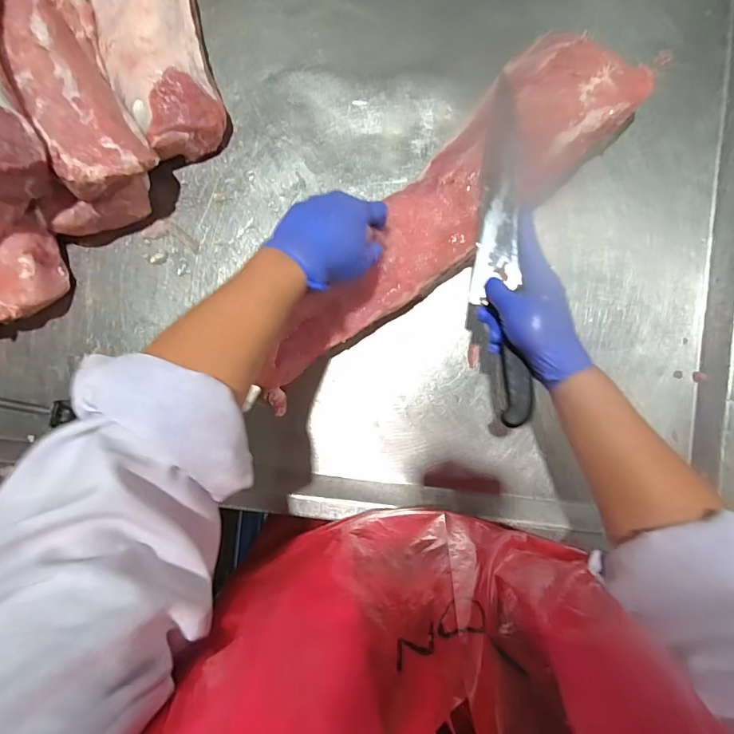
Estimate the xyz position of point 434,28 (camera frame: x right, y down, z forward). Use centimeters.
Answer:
(8.3, -41.9, 55.2)

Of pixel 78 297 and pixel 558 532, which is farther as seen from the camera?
pixel 78 297

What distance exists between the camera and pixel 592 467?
388 mm

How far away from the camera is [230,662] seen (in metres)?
0.245

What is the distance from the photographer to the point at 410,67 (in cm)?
56.3

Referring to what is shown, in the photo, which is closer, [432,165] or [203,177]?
[432,165]

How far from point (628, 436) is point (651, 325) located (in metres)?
0.239

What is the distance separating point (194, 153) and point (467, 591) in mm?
582

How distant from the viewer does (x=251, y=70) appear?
1.921 feet

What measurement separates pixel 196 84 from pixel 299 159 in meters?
0.142

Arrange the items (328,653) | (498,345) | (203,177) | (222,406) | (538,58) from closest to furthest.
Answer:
(328,653), (222,406), (498,345), (538,58), (203,177)

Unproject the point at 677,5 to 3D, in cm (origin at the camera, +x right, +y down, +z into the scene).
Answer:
(37.8, -44.0, 54.2)

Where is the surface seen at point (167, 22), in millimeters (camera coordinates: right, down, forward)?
(-237, -409, 530)

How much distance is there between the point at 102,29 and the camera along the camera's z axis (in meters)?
0.541

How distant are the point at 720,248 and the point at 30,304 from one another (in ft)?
2.706

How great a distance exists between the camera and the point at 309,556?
364 mm

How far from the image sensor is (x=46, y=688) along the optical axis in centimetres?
18.9

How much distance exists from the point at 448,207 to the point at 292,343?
0.777ft

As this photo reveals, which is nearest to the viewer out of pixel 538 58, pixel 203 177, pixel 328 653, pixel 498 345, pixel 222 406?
pixel 328 653

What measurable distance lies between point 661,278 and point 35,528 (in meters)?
0.638

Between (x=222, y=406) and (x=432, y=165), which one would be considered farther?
(x=432, y=165)

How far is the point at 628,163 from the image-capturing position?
0.535 m

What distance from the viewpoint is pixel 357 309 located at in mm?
510
